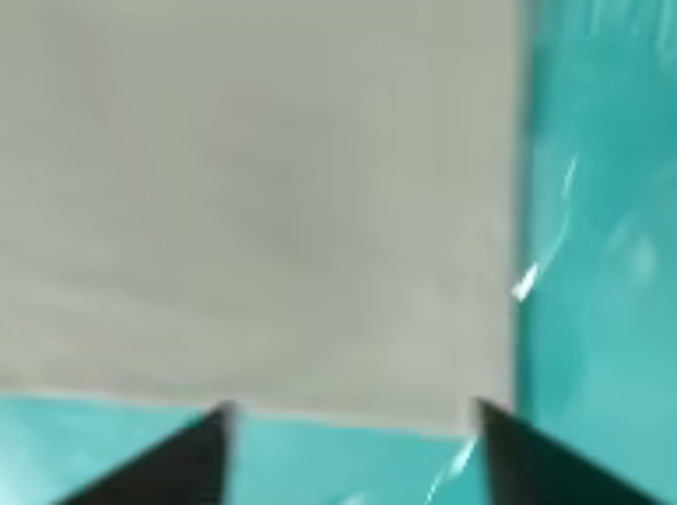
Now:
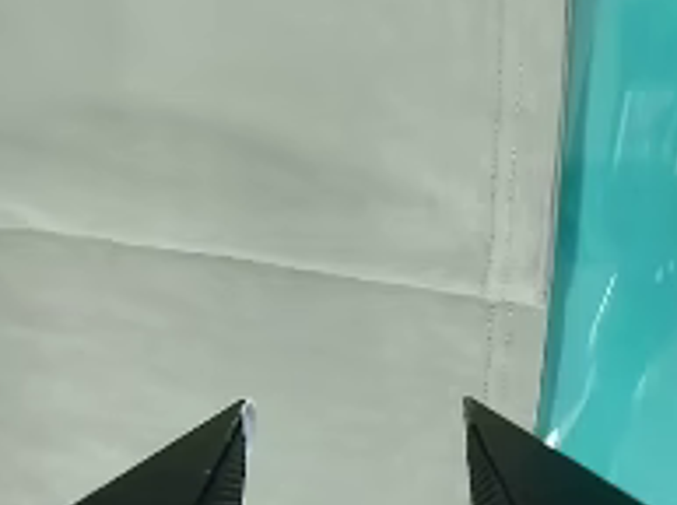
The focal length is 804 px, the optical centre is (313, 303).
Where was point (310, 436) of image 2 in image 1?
[187, 137]
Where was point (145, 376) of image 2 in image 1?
out of view
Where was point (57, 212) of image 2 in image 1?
out of view
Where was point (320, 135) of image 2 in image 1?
out of view
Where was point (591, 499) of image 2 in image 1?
on the gripper
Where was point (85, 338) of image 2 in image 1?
out of view
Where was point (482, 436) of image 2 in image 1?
on the gripper
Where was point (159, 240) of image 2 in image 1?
out of view
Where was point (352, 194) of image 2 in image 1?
out of view
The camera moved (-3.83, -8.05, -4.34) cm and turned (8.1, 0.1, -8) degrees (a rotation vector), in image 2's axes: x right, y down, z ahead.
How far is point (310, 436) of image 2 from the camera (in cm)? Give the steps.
Same point in image 1: (187, 137)
Lens distortion: small
With the camera's turn undone = (187, 137) rotated by (-8.1, -0.1, 8) degrees = (204, 237)
Disparity in y = 237 − 436 = -199 px
Pixels from centre = 237 − 303 = -66 px
Depth = (focal length × move down − pixels from centre × move ahead) ÷ disparity = (804 × (-8.05) − (-66) × (-4.34)) ÷ (-199) = (-6472.2 − 286.44) ÷ (-199) = -6758.64 ÷ (-199) = 34.0 cm
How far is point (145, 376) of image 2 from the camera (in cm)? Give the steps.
Same point in image 1: out of view, so can't triangulate
Estimated depth ≈ 35.5 cm
